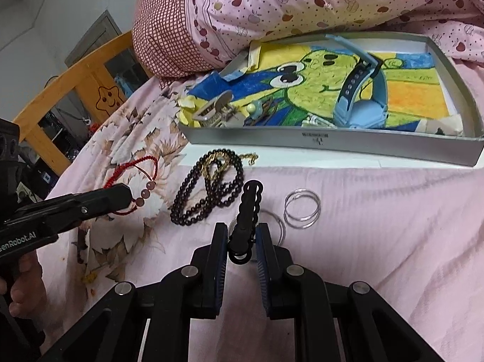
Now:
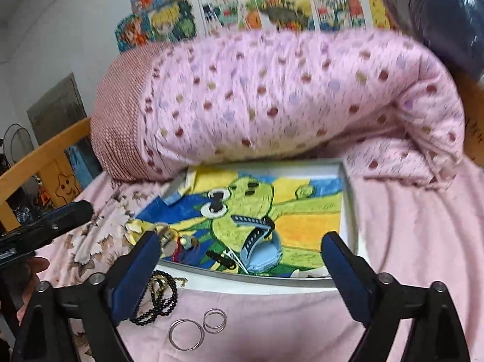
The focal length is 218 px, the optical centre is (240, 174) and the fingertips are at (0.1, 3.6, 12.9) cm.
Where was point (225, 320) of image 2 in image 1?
[319, 206]
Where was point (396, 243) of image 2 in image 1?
out of view
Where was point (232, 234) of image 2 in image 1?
[316, 100]
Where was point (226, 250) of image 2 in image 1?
[308, 117]
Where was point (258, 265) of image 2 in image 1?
[361, 124]
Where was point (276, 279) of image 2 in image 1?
[394, 136]
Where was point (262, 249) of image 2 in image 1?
[363, 105]
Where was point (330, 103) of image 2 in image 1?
out of view
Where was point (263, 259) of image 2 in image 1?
[367, 117]
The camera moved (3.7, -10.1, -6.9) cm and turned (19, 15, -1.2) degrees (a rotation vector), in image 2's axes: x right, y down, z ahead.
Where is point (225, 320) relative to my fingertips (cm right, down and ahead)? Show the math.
Same point in image 1: (319, 206)
Lens distortion: too large to triangulate
Depth ≈ 22.3 cm
Right of the camera ≈ -1.8 cm
Down from the camera ≈ 17.9 cm
From the fingertips = (right, down, depth) - fingertips = (-1.8, 17.9, 22.3) - (0.1, 3.6, 12.9) = (-1.9, 14.3, 9.4) cm
Would the fingertips close on that exact spot? no
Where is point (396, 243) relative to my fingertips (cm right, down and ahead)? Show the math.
Same point in image 1: out of view, so can't triangulate
Depth ≈ 23.4 cm
Right of the camera ≈ 21.7 cm
Down from the camera ≈ 9.7 cm
From the fingertips = (right, down, depth) - fingertips = (21.7, 9.7, 23.4) - (0.1, 3.6, 12.9) = (21.6, 6.1, 10.5) cm
Would the fingertips close on that exact spot? no
